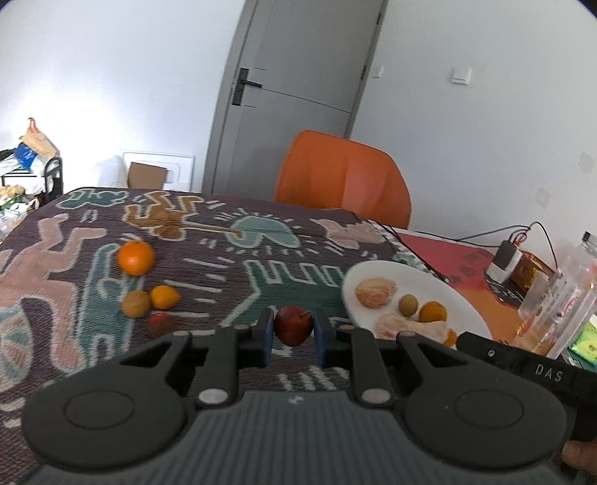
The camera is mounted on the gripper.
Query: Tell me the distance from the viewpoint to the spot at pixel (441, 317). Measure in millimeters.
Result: 297 mm
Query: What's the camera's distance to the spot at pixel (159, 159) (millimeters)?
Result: 1466 mm
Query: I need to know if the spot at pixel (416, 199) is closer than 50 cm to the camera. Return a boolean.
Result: False
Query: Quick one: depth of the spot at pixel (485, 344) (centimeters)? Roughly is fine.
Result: 16 cm
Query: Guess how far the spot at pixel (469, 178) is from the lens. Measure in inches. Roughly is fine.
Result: 35 in
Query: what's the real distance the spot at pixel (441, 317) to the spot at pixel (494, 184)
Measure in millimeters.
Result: 793 mm
